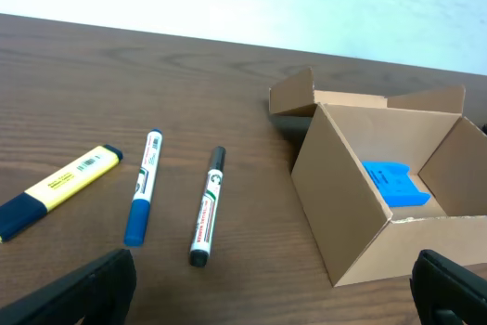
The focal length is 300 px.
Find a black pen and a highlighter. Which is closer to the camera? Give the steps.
Black pen: at (207, 207), depth ≈ 27.0 cm
Highlighter: at (51, 192), depth ≈ 24.4 cm
Comparison: 24.4 < 27.0
Closer to the camera: highlighter
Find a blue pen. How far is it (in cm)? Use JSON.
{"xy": [144, 201], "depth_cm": 26.2}
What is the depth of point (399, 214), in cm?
34.0
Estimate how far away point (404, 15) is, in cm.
65.5
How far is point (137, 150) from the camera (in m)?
0.321
